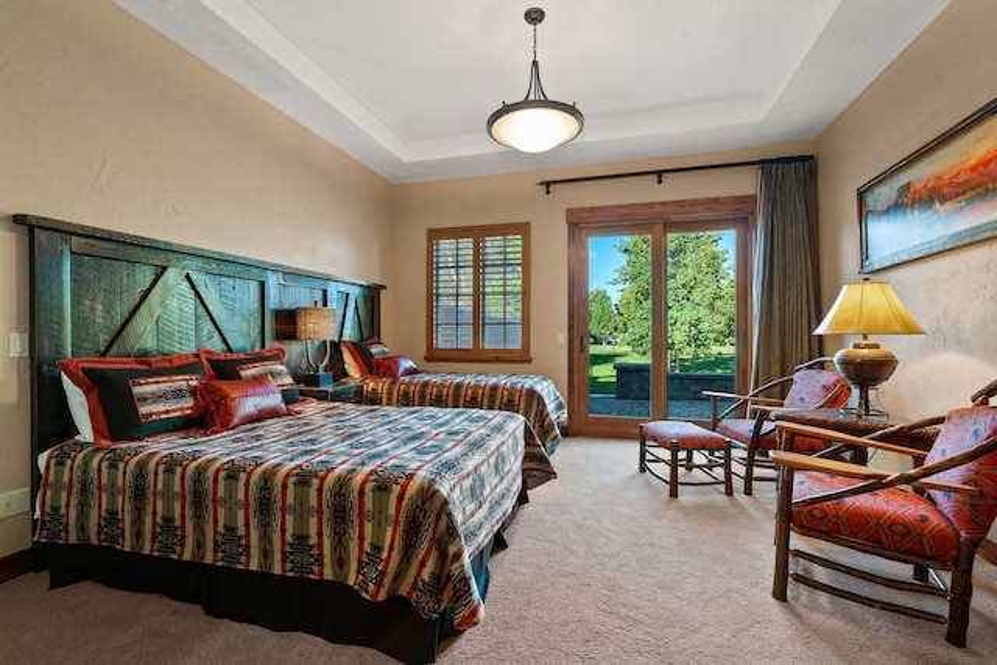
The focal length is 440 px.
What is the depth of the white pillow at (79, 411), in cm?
220.1
